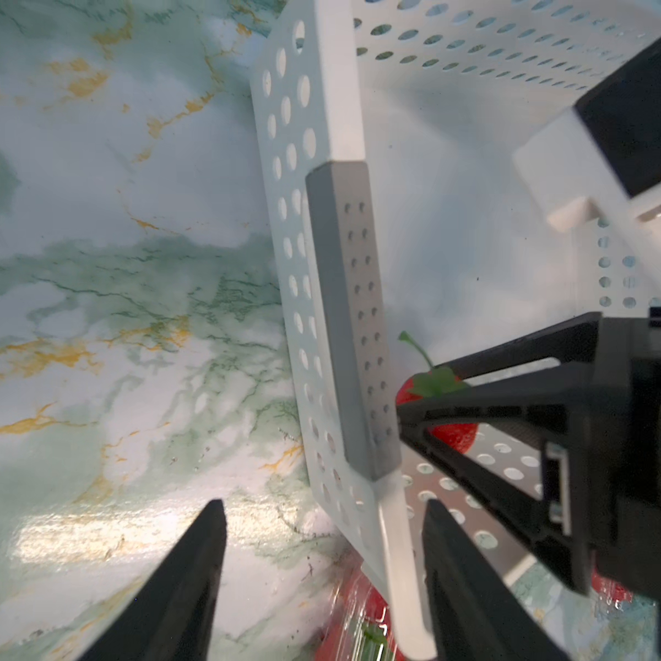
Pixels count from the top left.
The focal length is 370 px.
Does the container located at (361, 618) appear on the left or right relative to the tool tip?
Should be right.
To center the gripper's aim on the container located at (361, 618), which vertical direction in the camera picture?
The answer is down.
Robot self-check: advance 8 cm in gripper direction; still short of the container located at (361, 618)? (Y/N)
N
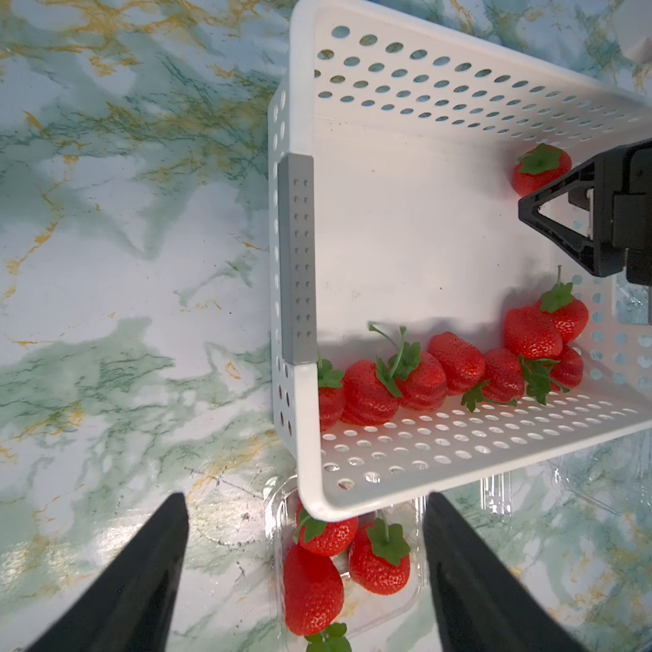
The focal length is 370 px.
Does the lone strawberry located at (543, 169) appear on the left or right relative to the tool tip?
Should be right.
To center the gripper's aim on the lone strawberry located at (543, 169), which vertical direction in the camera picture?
The answer is up.
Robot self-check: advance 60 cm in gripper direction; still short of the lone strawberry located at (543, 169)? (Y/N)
N
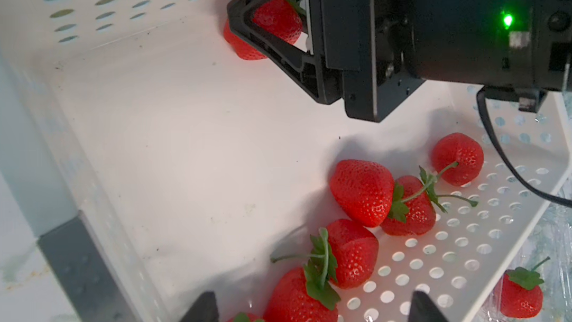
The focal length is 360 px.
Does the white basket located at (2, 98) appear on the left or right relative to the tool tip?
Should be left.
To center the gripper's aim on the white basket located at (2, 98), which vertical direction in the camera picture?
The answer is up.
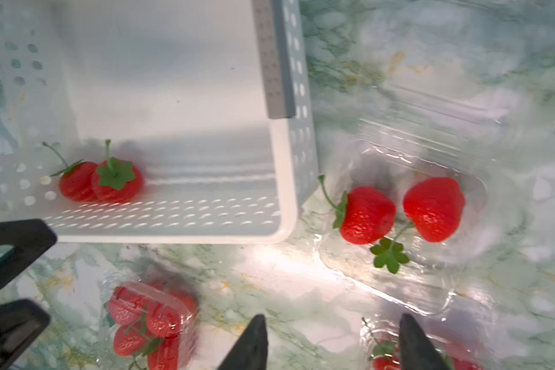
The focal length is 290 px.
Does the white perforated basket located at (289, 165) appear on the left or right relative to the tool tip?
Should be left.
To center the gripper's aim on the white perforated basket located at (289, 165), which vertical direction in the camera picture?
The answer is up.
